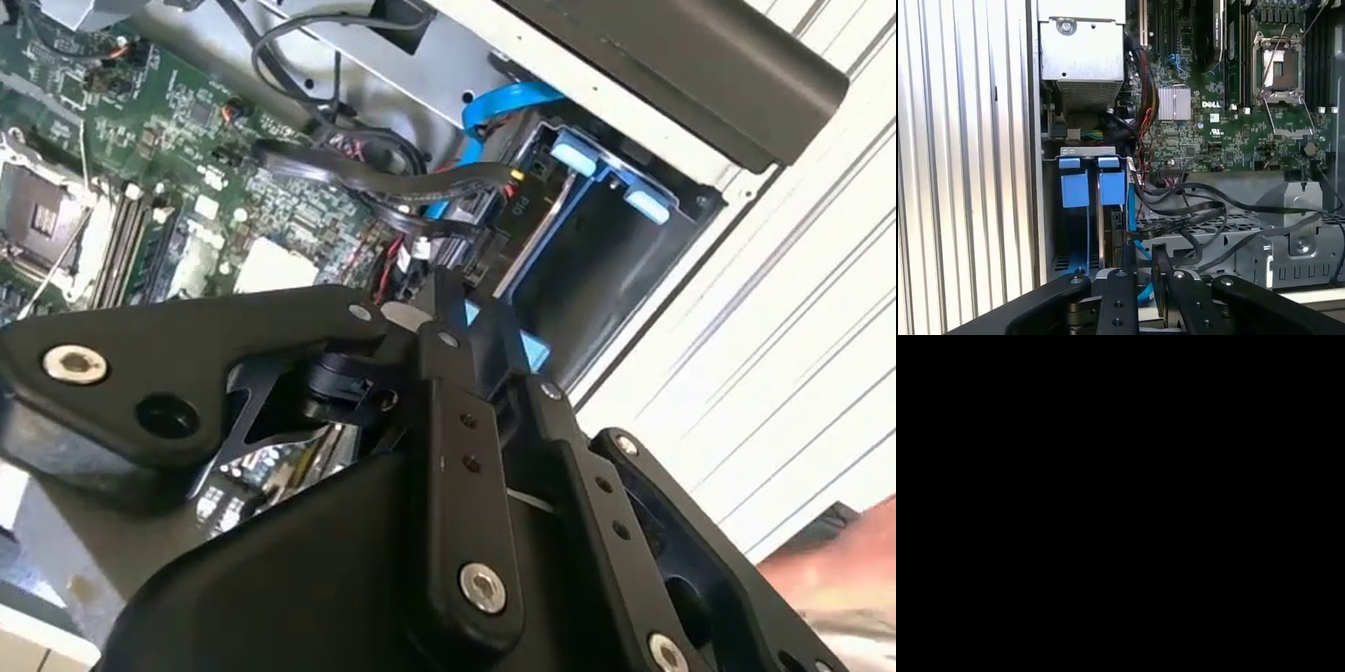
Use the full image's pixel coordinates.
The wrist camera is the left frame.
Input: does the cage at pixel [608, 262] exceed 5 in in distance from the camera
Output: yes
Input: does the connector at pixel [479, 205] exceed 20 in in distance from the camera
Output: no
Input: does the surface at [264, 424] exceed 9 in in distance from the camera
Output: no
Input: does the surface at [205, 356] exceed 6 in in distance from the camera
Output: no
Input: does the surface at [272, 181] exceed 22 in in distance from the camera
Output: no
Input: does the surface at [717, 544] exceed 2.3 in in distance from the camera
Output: yes
